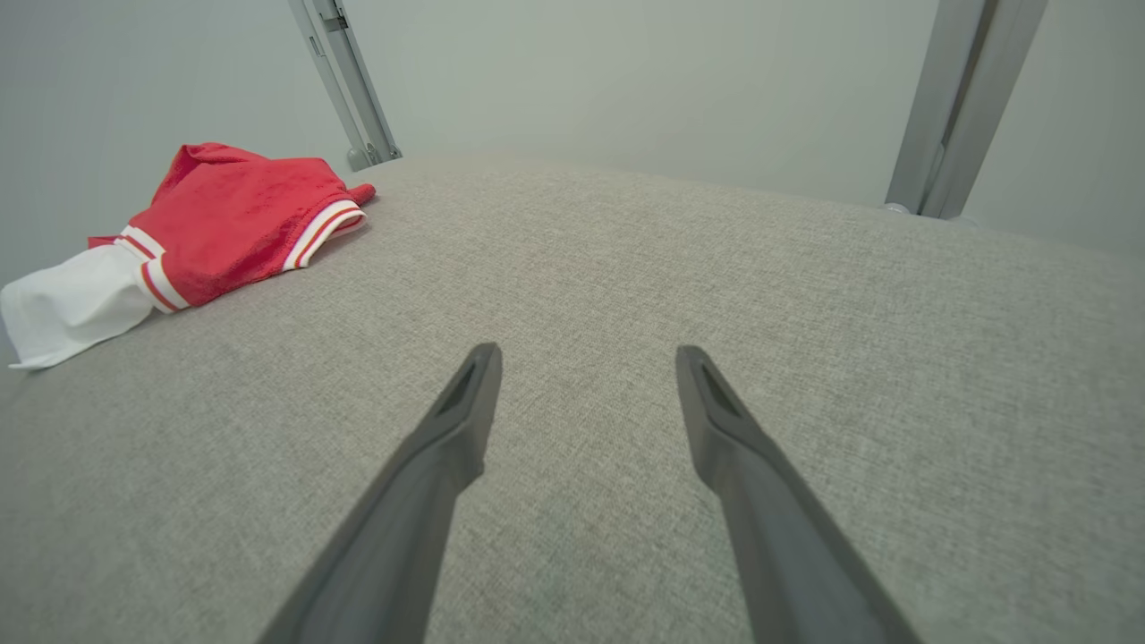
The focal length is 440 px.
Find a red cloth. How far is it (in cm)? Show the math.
Pixel: (244, 213)
Endpoints: (129, 249), (334, 172)
Size in pixels = sqrt((334 - 129)^2 + (249 - 172)^2) = 219 px
Actual size: about 14.5 cm
Distance = focal length * actual size / size in pixels = 440 * 14.5 / 219 = 29.1 cm
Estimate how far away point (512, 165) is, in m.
0.398
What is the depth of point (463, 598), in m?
0.118
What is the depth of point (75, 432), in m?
0.207
